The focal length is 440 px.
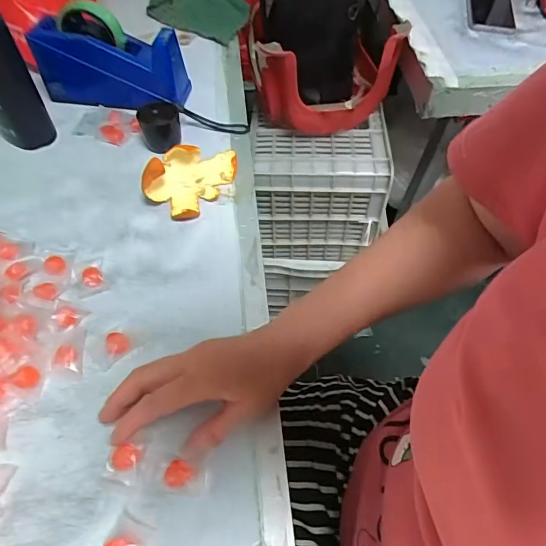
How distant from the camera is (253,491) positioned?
1.141 feet

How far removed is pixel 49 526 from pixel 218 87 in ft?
2.061

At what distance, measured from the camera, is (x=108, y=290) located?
46.3cm

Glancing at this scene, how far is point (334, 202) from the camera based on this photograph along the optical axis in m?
0.847

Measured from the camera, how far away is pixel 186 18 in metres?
0.832

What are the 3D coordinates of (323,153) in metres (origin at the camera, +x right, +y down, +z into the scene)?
(0.096, -0.227, 0.829)

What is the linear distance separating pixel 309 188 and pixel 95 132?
380mm

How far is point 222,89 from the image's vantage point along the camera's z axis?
2.344 feet

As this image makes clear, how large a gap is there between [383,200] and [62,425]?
0.659 m

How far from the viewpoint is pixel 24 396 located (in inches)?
15.48

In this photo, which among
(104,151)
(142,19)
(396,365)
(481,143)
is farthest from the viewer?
(396,365)

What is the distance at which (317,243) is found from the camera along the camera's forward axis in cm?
94.9

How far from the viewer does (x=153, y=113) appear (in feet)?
1.923

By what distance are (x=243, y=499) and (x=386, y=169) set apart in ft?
2.040

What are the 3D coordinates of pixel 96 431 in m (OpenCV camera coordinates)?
(-0.152, 0.136, 0.376)

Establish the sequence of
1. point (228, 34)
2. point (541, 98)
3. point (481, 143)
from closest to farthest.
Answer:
point (541, 98) < point (481, 143) < point (228, 34)

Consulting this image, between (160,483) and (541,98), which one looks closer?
(541,98)

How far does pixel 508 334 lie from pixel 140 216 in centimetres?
43.9

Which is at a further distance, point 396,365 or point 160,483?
point 396,365

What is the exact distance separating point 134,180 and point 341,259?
53.3 centimetres

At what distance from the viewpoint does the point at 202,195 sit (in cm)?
54.2

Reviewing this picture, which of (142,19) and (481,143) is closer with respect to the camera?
(481,143)

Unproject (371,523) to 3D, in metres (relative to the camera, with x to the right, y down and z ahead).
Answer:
(0.077, 0.195, 0.337)
